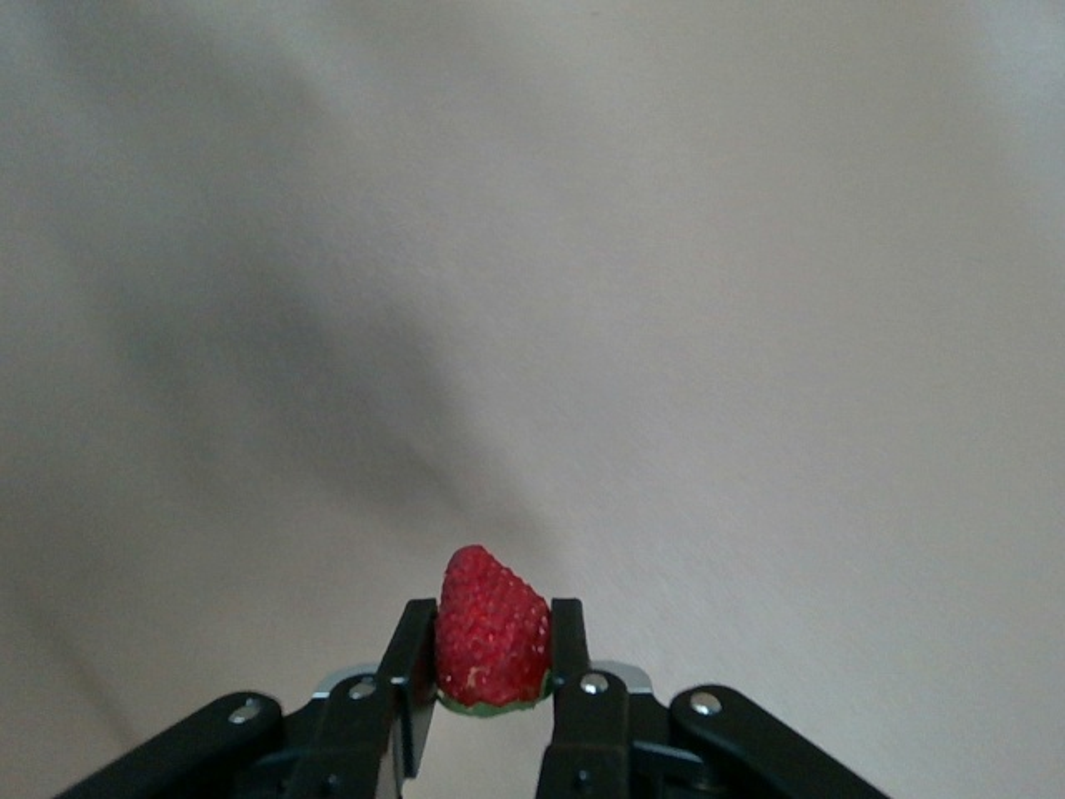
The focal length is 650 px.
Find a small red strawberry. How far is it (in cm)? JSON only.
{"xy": [493, 623], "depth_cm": 13.9}
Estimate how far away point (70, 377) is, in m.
0.233
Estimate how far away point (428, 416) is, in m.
0.238
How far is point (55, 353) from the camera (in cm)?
23.3
